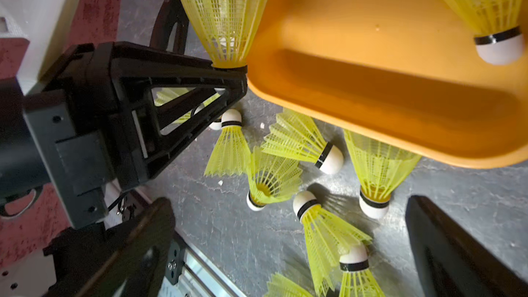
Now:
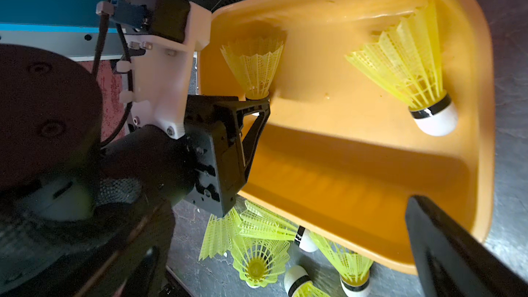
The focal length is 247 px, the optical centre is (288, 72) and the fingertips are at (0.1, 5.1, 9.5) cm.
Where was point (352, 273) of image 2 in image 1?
[381, 186]
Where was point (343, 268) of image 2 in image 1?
[371, 180]
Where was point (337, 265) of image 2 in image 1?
[365, 177]
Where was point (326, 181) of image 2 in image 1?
[361, 107]
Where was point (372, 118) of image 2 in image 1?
[423, 51]
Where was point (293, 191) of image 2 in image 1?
[333, 107]
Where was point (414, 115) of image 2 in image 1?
[476, 41]
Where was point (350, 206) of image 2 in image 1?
[393, 123]
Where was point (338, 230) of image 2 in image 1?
[387, 132]
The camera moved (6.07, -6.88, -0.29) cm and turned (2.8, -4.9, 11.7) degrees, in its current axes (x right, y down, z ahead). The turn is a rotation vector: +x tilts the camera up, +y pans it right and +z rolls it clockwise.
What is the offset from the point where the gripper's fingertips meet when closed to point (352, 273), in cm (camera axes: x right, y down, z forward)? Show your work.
Match in image 1: (381, 186)
Lens distortion: small
With the camera's turn undone = (381, 186) rotated by (-2.8, 4.9, -11.7) degrees = (433, 181)
Parallax in y = 181 - 273 = -92 px
Pixels from centre = 181 - 72 = 109 px
Depth = (focal length * move down - pixels from centre * move ahead) / parallax = (247 * (-6.88) - 109 * (-0.29)) / (-92) = (-1699.36 - (-31.61)) / (-92) = -1667.75 / (-92) = 18.1 cm
Right of the camera ≈ 4.8 cm
Down from the camera ≈ 13.8 cm
From the fingertips = (right, down, depth) - fingertips = (4.8, 13.8, 18.1) - (0.1, 5.1, 9.5) = (4.7, 8.7, 8.6) cm
Would the fingertips close on that exact spot? no
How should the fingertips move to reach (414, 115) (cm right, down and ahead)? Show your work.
Match in image 1: (476, 41)
Lens distortion: small
With the camera's turn undone = (476, 41) rotated by (-2.8, 4.9, -11.7) degrees = (500, 9)
Parallax in y = 9 - 115 = -106 px
Pixels from centre = 9 - 72 = -63 px
Depth = (focal length * move down - pixels from centre * move ahead) / parallax = (247 * (-6.88) - (-63) * (-0.29)) / (-106) = (-1699.36 - 18.27) / (-106) = -1717.63 / (-106) = 16.2 cm
Right of the camera ≈ 8.3 cm
Down from the camera ≈ 2.6 cm
From the fingertips = (right, down, depth) - fingertips = (8.3, 2.6, 16.2) - (0.1, 5.1, 9.5) = (8.2, -2.5, 6.7) cm
Would the fingertips close on that exact spot? no
